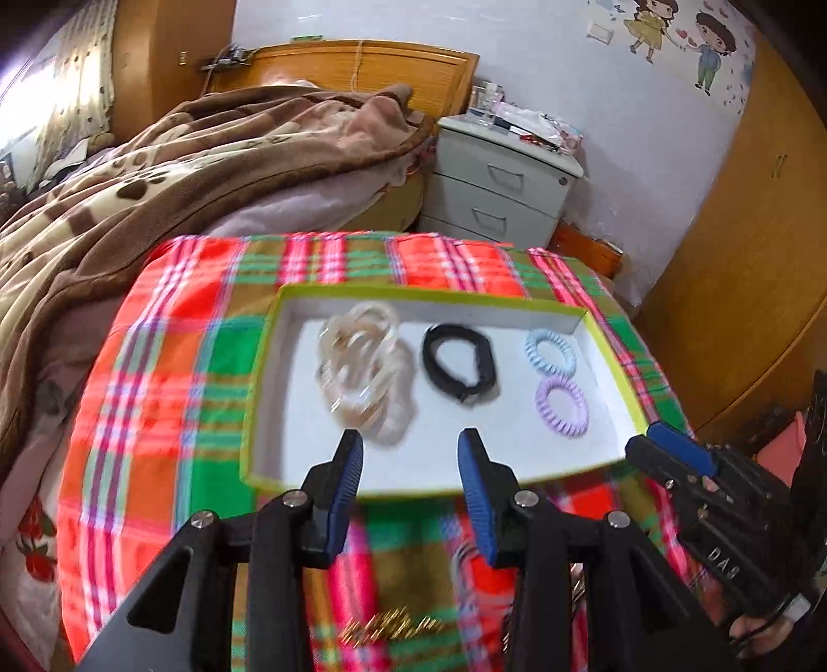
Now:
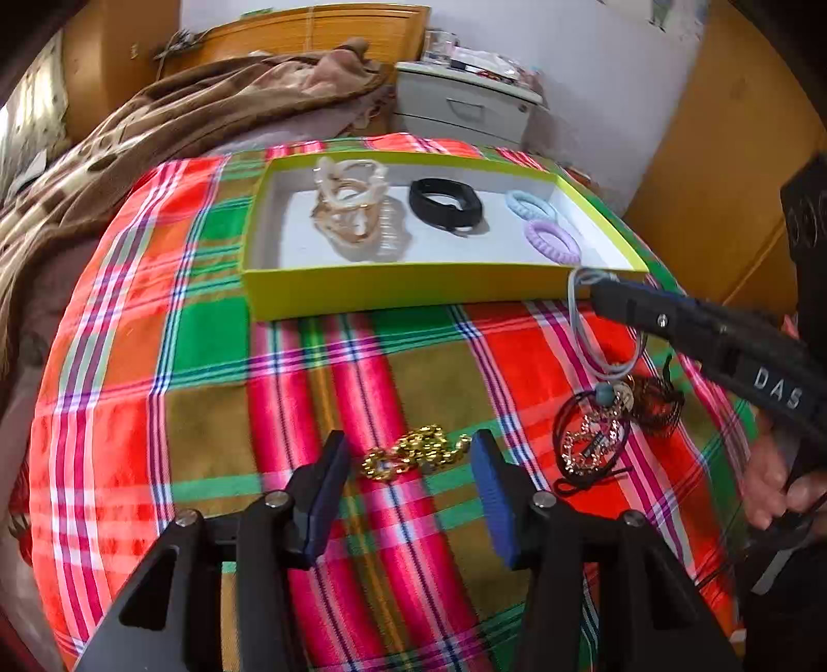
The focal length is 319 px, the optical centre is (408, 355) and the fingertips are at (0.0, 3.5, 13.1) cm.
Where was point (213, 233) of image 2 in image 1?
[222, 364]
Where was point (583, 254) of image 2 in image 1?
[591, 418]
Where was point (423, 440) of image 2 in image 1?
[393, 619]
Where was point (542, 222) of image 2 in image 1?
[558, 378]
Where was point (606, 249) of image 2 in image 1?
[616, 406]
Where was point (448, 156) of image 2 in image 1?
[471, 288]
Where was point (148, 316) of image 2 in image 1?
[161, 455]
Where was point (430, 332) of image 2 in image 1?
[416, 530]
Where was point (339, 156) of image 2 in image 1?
[354, 289]
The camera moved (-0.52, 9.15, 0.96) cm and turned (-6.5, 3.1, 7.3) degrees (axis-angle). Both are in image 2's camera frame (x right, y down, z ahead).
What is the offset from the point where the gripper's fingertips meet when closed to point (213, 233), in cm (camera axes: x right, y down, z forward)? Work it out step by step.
Match in image 1: (222, 364)
Lens distortion: too large to triangulate
Depth ≈ 18.7 cm
Right of the camera ≈ -14.2 cm
Down from the camera ≈ -8.9 cm
Offset = (right, down, depth) - fingertips = (-14.2, -8.9, 18.7) - (0.0, 3.5, 13.1) = (-14.2, -12.4, 5.6) cm
Between the fingers? no
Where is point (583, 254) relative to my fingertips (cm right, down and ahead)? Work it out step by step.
Match in image 1: (591, 418)
Lens distortion: too large to triangulate
Depth ≈ 23.8 cm
Right of the camera ≈ 15.2 cm
Down from the camera ≈ -8.9 cm
Offset = (right, down, depth) - fingertips = (15.2, -8.9, 23.8) - (0.0, 3.5, 13.1) = (15.2, -12.4, 10.7) cm
Between the fingers? no
